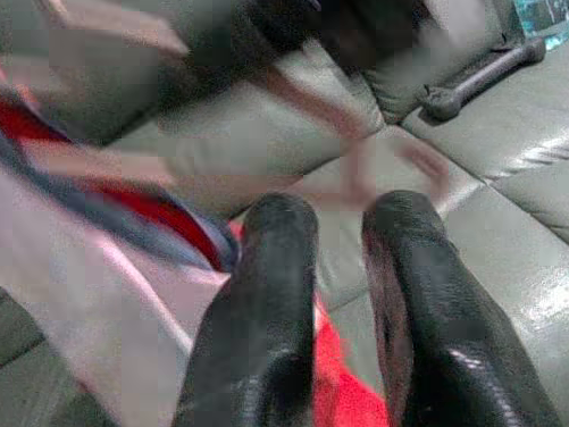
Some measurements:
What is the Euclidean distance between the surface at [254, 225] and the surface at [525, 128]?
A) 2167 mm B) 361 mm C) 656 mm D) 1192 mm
C) 656 mm
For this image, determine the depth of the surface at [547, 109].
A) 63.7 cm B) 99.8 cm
A) 63.7 cm
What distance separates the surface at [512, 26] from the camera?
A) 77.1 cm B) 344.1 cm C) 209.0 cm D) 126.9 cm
A) 77.1 cm
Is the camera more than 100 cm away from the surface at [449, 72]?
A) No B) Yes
A) No
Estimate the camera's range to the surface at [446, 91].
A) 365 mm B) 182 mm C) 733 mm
C) 733 mm
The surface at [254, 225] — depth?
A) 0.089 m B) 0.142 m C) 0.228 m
A) 0.089 m
